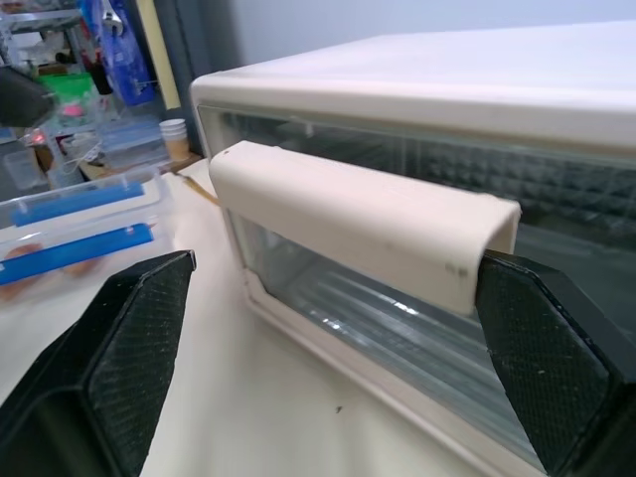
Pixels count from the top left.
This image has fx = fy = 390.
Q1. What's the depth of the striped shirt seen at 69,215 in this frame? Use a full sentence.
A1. I don't see any striped shirt in this image.

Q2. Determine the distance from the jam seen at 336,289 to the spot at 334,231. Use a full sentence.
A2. I can't see the jam here.

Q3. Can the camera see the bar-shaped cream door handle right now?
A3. Yes.

